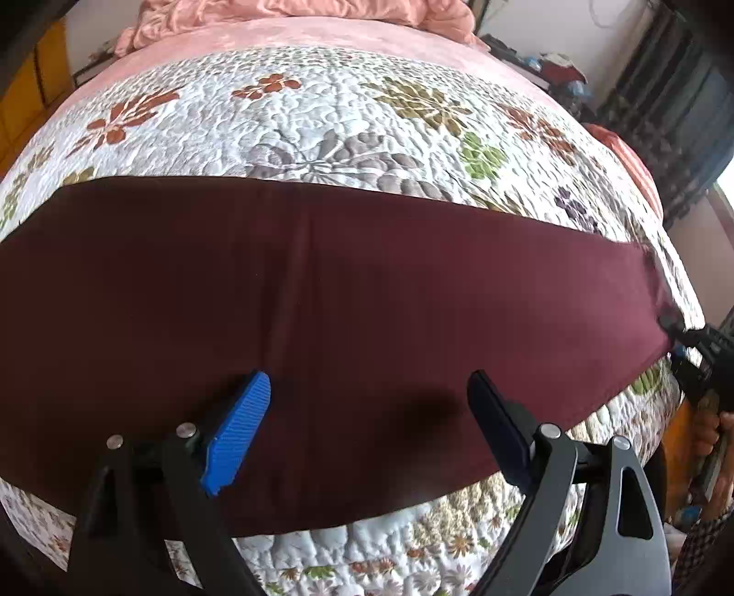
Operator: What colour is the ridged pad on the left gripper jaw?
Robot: The ridged pad is bright blue.
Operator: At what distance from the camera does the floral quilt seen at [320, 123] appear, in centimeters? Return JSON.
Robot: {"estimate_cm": 21.4}
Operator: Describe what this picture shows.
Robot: A wide-angle view of a bed with a flower-patterned cover and a dark red cloth spread on top, with gripper jaws in the foreground and a hand holding another gripper at the right edge.
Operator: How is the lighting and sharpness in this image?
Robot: Indoor daylight, fairly clear, dark corners
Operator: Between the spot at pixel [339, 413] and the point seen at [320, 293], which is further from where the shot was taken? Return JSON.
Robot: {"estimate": "point seen at [320, 293]"}
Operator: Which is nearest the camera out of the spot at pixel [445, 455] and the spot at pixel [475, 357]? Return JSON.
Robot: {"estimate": "spot at pixel [445, 455]"}
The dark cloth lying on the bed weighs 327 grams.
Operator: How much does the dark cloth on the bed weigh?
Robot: The dark cloth weighs 327 grams.
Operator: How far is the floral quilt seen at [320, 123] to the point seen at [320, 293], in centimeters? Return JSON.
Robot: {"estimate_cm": 17.2}
